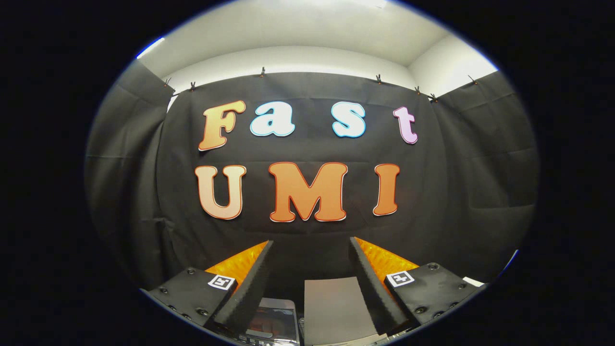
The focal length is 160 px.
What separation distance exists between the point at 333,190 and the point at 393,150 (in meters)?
0.447

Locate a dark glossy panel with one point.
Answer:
[273, 321]

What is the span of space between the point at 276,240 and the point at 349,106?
92.9 centimetres

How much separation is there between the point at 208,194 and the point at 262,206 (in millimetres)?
315

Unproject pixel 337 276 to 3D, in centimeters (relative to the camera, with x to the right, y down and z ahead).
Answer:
(14.8, 66.7, 70.0)

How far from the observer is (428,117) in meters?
0.862

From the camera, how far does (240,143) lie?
716 mm

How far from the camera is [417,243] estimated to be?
0.749 metres

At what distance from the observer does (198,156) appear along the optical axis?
692 millimetres

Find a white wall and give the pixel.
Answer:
(297, 60)

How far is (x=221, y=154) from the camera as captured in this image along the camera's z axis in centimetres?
70.3

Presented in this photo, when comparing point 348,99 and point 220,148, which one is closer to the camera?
point 220,148

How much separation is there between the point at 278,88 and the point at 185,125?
2.152ft

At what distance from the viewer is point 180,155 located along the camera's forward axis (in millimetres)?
669

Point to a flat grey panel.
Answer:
(334, 307)

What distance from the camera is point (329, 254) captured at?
0.711 m

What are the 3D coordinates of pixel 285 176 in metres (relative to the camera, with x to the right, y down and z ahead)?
(-0.124, 0.001, 0.710)

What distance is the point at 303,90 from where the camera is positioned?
0.784 m
